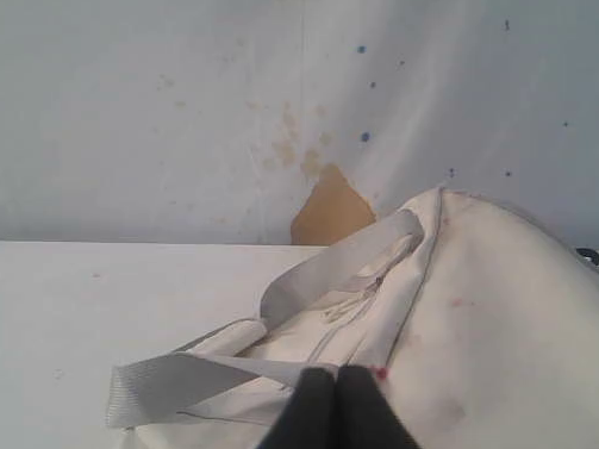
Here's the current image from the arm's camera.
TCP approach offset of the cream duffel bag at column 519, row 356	22 cm
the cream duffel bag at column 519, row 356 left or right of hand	right
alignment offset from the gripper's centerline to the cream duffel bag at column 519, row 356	12 cm right, then 12 cm down
